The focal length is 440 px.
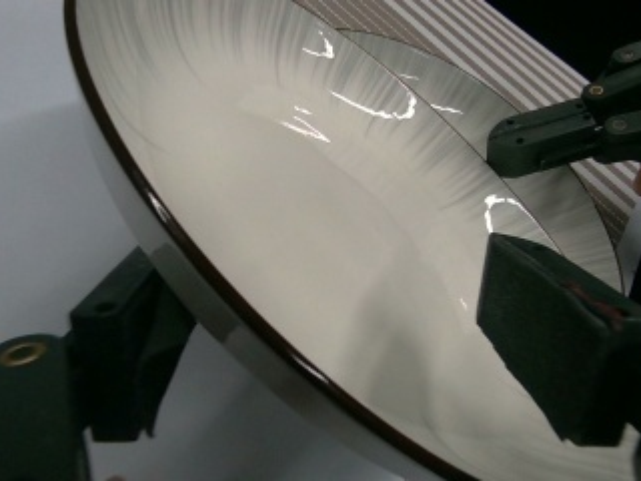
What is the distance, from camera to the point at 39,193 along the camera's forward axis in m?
0.148

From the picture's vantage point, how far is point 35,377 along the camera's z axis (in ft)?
0.178

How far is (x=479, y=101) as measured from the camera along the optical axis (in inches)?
8.93

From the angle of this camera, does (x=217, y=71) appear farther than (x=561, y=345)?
Yes

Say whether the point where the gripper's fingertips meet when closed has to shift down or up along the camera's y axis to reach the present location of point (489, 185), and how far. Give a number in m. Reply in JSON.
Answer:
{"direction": "up", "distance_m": 0.033}

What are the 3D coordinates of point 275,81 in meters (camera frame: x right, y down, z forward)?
(-0.019, -0.066, 0.179)

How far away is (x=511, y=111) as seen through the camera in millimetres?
228

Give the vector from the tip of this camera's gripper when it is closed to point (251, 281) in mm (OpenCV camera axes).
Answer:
(-24, 5, 19)

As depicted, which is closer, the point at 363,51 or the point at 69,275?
the point at 69,275

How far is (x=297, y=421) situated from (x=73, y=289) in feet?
0.277

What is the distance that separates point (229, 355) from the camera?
14.4 centimetres

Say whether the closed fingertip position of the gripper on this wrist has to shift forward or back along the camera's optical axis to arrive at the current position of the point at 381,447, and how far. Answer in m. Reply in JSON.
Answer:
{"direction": "back", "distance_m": 0.052}

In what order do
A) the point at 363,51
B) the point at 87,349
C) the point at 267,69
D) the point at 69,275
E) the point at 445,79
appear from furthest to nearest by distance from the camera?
the point at 445,79
the point at 363,51
the point at 267,69
the point at 69,275
the point at 87,349

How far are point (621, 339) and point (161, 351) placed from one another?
0.234 ft

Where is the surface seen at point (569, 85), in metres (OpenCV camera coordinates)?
(0.218, -0.136, 0.393)

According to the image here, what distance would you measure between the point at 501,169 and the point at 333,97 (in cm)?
8.3

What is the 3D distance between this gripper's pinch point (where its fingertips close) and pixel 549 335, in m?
0.052

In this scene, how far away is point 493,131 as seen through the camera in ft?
0.654

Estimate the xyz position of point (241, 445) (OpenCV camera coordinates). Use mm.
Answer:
(-24, 62, 130)

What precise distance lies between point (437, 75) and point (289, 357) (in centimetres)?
20.2

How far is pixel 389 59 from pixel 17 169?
17.3 cm

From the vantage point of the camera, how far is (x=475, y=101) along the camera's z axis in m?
0.227

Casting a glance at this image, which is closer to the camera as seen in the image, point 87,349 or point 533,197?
point 87,349

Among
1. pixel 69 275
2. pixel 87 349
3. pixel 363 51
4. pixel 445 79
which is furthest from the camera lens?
pixel 445 79

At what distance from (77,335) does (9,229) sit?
10.2cm

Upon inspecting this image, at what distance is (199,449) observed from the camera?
0.411 ft

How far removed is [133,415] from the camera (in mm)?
66
